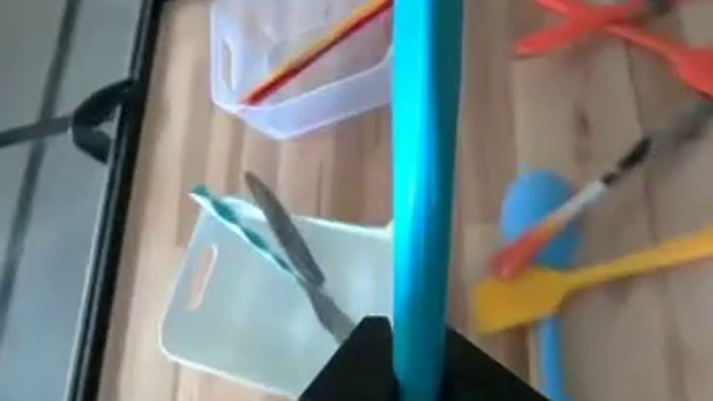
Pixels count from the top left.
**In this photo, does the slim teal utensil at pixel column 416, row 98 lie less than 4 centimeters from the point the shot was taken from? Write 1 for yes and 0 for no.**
0

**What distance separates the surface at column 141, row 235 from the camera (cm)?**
67.4 centimeters

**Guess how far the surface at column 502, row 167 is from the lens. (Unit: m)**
0.535 meters

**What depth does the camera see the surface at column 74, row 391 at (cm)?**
60.9 centimeters

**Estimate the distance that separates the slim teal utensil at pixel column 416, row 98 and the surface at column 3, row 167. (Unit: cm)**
257.5 centimeters

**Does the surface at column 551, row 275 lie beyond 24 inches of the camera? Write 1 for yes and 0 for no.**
0

